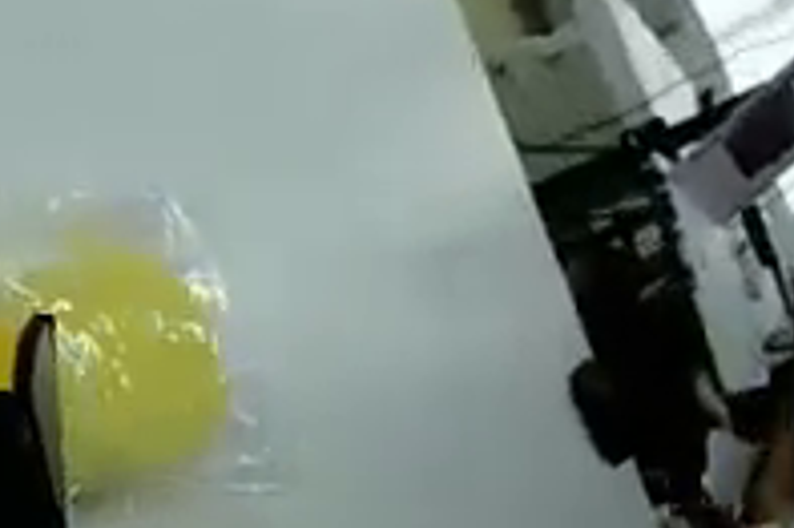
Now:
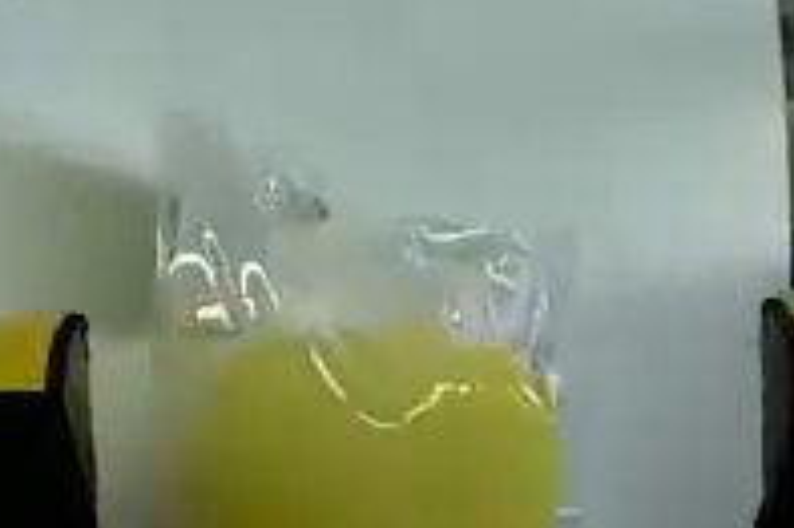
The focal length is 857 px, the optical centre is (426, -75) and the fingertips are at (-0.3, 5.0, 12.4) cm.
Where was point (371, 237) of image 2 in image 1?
[31, 203]
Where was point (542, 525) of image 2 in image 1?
[230, 375]
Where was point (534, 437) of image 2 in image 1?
[204, 317]
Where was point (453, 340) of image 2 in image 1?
[117, 263]
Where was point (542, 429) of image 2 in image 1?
[211, 311]
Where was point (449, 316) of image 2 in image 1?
[106, 247]
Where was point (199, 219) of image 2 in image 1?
out of view
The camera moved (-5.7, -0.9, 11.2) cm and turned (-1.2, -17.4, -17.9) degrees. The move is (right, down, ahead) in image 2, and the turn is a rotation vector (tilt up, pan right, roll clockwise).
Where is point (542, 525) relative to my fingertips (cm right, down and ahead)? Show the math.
Same point in image 1: (230, 375)
Lens distortion: too large to triangulate
Estimated depth ≈ 15.5 cm
Right of the camera ≈ 2.6 cm
Down from the camera ≈ 13.4 cm
Offset = (right, down, depth) − fingertips = (2.6, 13.4, 15.5) − (-0.3, 5.0, 12.4) = (2.9, 8.4, 3.1) cm
Between the fingers? no
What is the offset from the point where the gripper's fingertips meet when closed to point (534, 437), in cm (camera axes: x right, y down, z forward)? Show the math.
Same point in image 1: (204, 317)
Lens distortion: too large to triangulate
Estimated depth ≈ 16.1 cm
Right of the camera ≈ 2.3 cm
Down from the camera ≈ 11.1 cm
Offset = (right, down, depth) − fingertips = (2.3, 11.1, 16.1) − (-0.3, 5.0, 12.4) = (2.6, 6.1, 3.7) cm
Between the fingers? no
